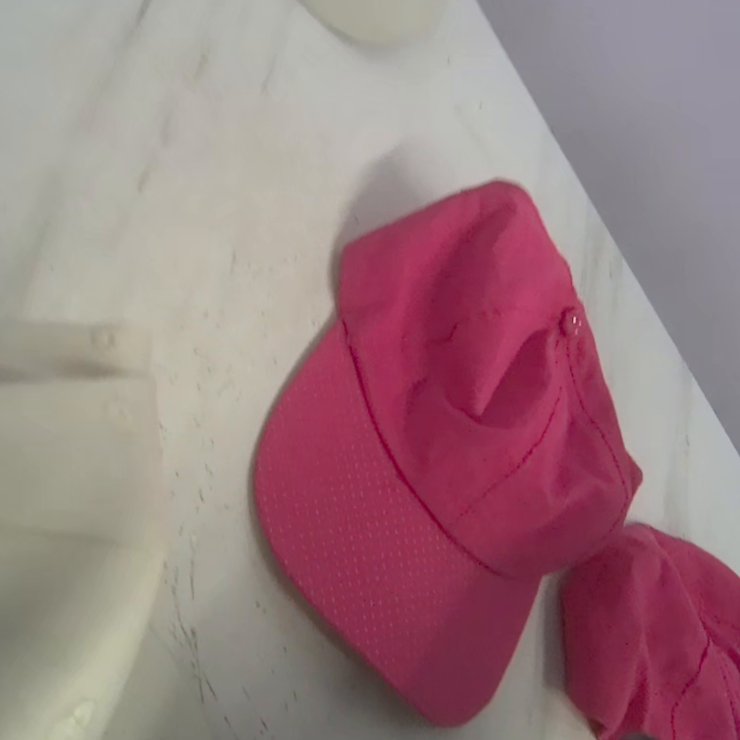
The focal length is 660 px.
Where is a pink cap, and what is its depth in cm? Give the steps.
Position in the image: (445, 474)
Opposite edges: (322, 340), (598, 546)
Apparent size = sqrt((598 - 322)^2 + (546 - 340)^2) = 344 px
Real size: about 17.2 cm
Depth = focal length * real size / apparent size = 660 * 17.2 / 344 = 33.0 cm
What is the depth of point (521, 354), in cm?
33.7
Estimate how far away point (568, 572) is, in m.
0.393
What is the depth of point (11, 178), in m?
0.263
